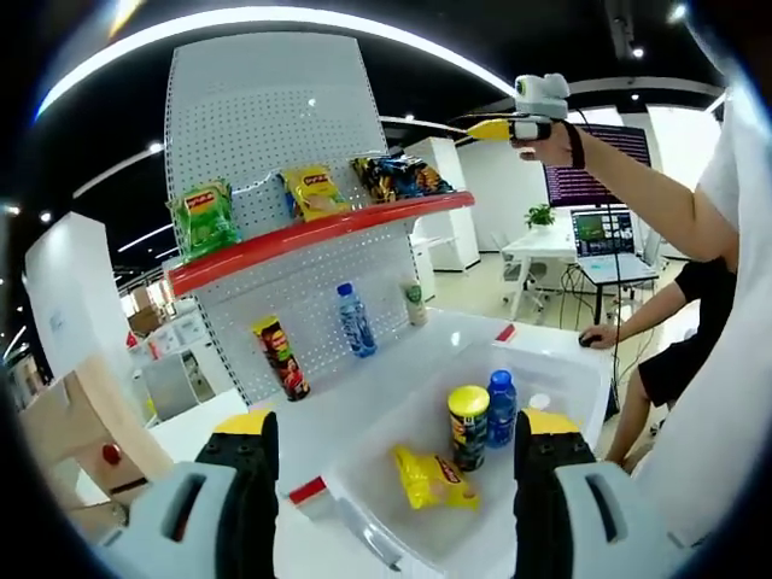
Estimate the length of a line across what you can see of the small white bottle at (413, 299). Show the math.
True size: about 15.2 cm
Edge pixels: (408, 279), (420, 324)
Size in the image = sqrt((420 - 408)^2 + (324 - 279)^2) = 47 px
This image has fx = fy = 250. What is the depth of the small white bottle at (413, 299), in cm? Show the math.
Distance = focal length * true size / size in the image = 250 * 15.2 / 47 = 80.9 cm
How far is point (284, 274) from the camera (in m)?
0.633
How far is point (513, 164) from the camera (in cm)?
401.9
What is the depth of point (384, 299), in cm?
84.1
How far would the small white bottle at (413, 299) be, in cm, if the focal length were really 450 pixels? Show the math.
Distance = focal length * true size / size in the image = 450 * 15.2 / 47 = 145.5 cm
